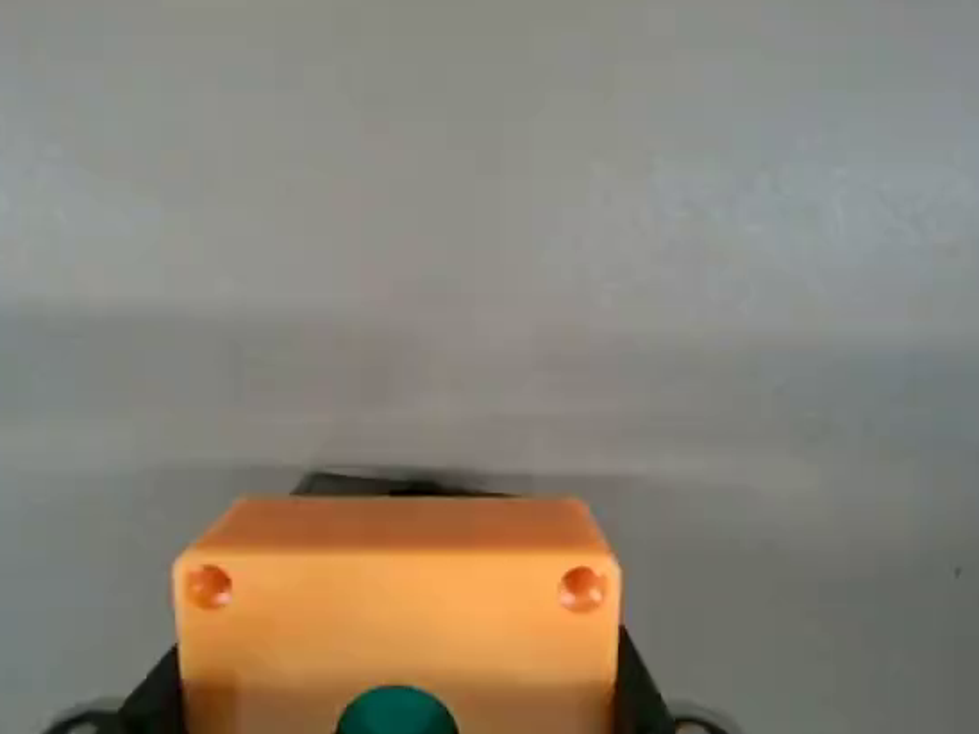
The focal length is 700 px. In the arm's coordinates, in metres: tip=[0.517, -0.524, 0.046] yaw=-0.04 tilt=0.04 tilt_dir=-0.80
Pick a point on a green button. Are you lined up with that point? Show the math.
Green button: pixel (397, 733)
Where the gripper would land: (413, 641)
Error right in the image ≈ -0.002 m
Error up in the image ≈ 0.000 m
Image right, in the arm's axes = (cos(yaw), sin(yaw)) = (cos(-0.04), sin(-0.04)) = (0.999, -0.040)
Image up, in the arm's axes = (-sin(yaw), cos(yaw)) = (0.040, 0.999)
Move = error right · image right + error up · image up = -0.002 · (0.999, -0.040) + 0.000 · (0.040, 0.999) = (-0.002, 0.000) m
New position = tip + move = (0.517, -0.524) + (-0.002, 0.000) = (0.515, -0.524) m
Length of the move = √((-0.002)² + 0.000²) = 0.002 m
Lined up (within 0.02 m)? 0.002 < 0.02, so yes
